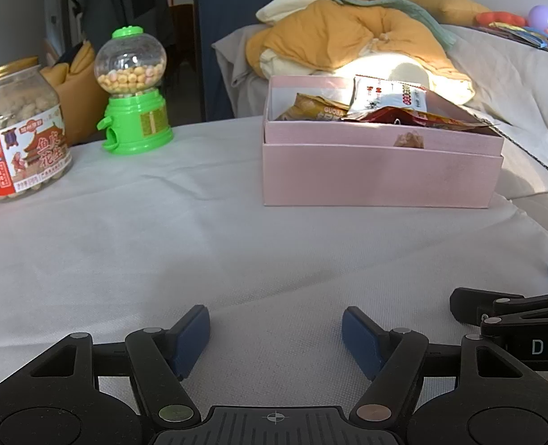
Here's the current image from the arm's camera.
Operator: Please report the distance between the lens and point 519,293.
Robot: 170 millimeters
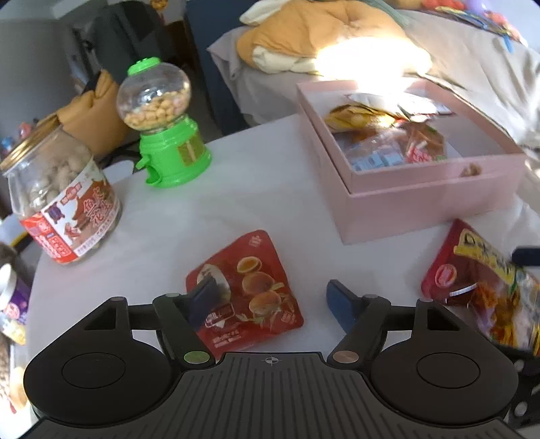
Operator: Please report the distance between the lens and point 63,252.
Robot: 198 millimeters
